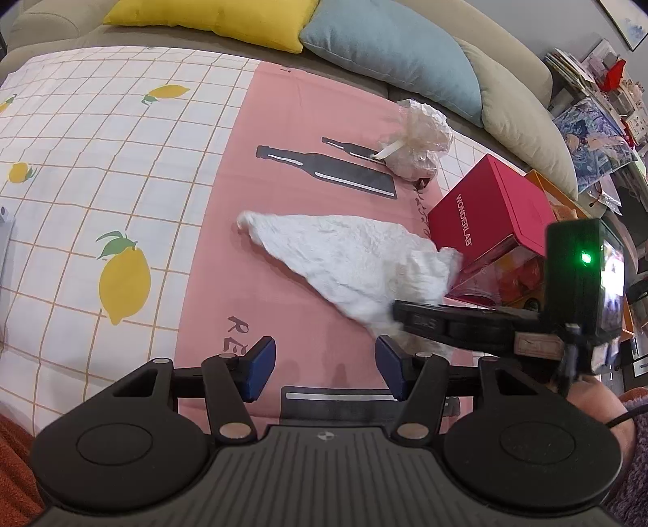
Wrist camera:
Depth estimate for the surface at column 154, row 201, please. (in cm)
25.0

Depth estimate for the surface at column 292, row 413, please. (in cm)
21.3

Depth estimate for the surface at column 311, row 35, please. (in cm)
42.0

